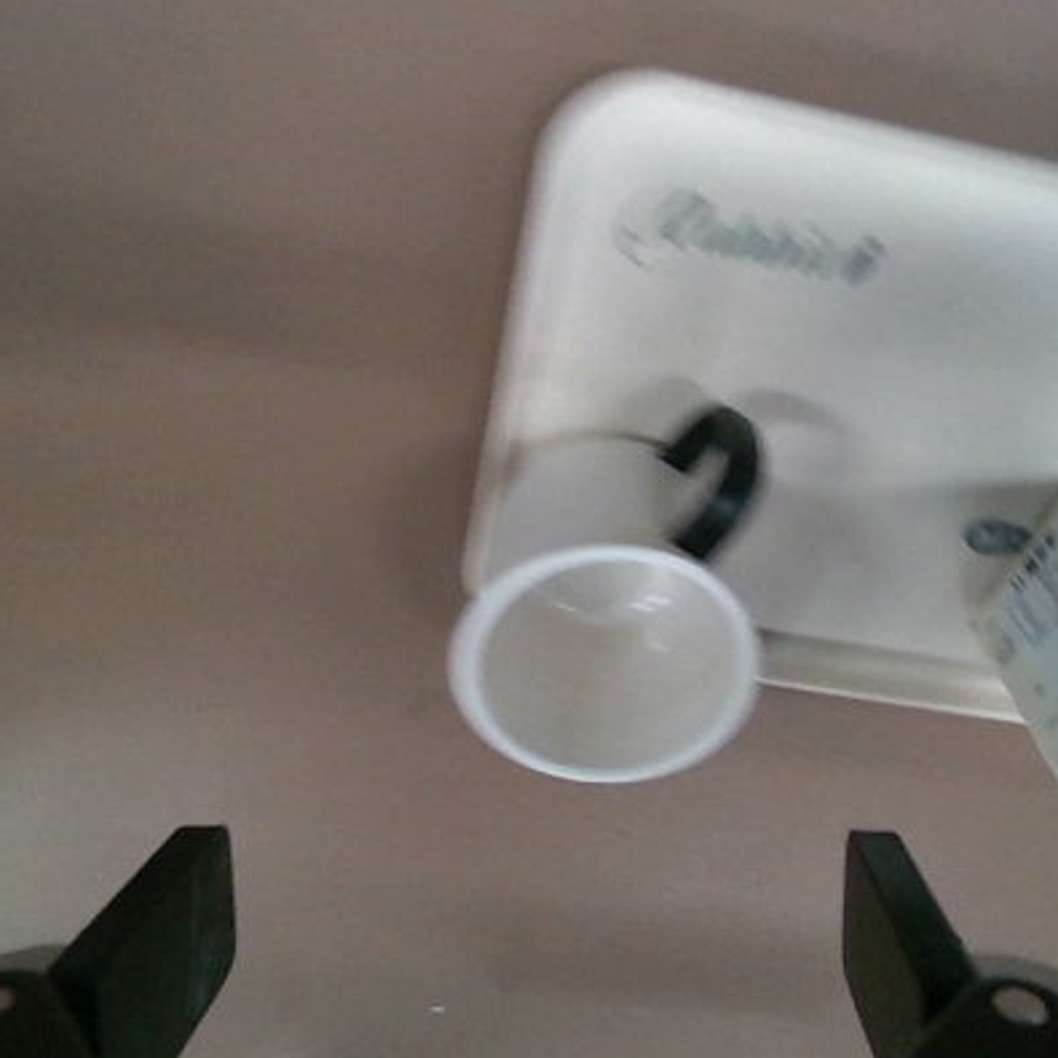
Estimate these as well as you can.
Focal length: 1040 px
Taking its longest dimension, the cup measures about 11.8 centimeters.
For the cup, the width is 7.6 centimeters.
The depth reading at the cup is 38.1 centimeters.
